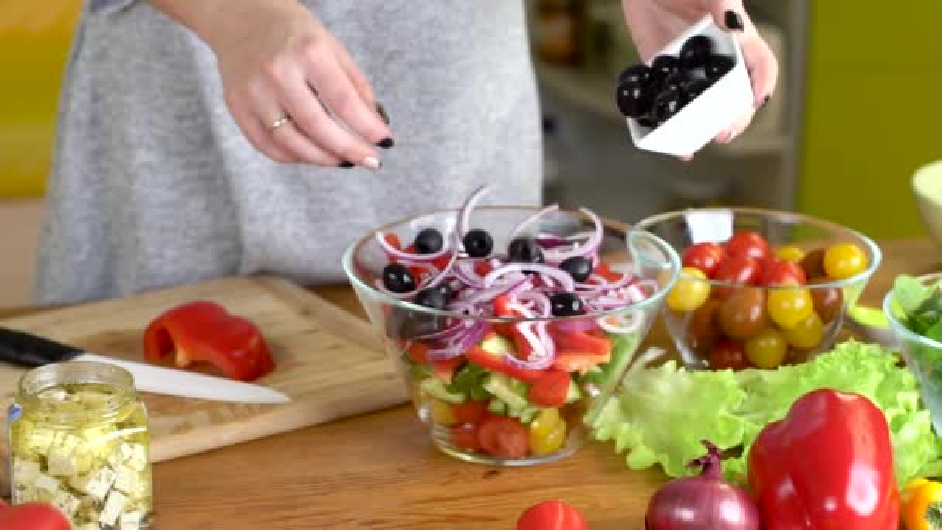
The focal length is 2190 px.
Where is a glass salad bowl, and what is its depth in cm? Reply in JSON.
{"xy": [508, 321], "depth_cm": 138.0}
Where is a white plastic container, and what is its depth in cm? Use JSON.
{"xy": [704, 104], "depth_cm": 141.9}
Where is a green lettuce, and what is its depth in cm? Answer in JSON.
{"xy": [756, 403], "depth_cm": 145.9}
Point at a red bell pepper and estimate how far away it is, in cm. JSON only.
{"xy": [209, 340], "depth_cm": 155.9}
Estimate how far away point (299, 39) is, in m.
1.426
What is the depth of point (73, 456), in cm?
128.5
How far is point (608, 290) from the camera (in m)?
1.474
